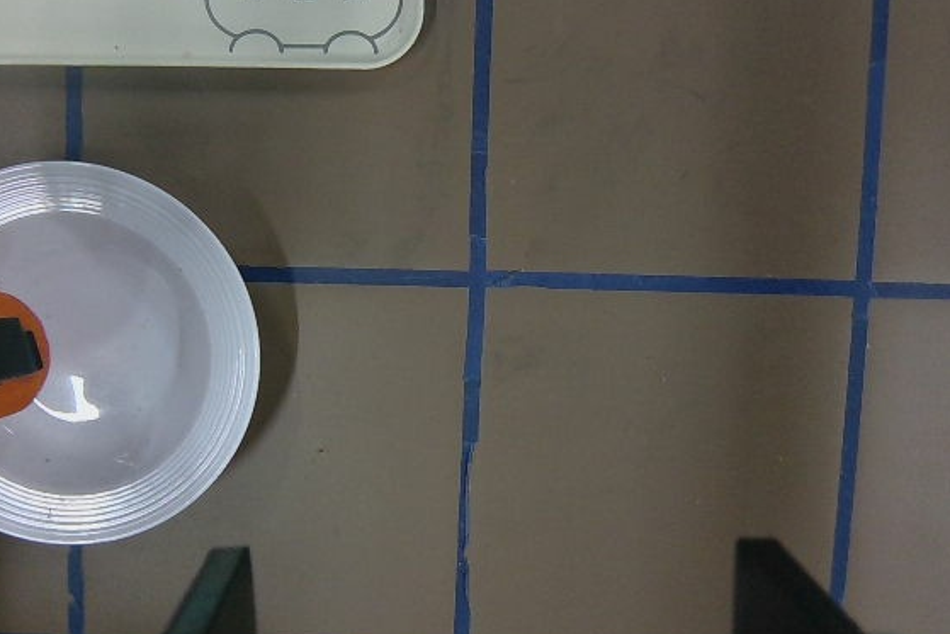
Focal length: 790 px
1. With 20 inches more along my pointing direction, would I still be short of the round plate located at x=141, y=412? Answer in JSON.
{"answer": false}
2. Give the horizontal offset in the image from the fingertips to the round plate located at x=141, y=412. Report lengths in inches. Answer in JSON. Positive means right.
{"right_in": -7.5}
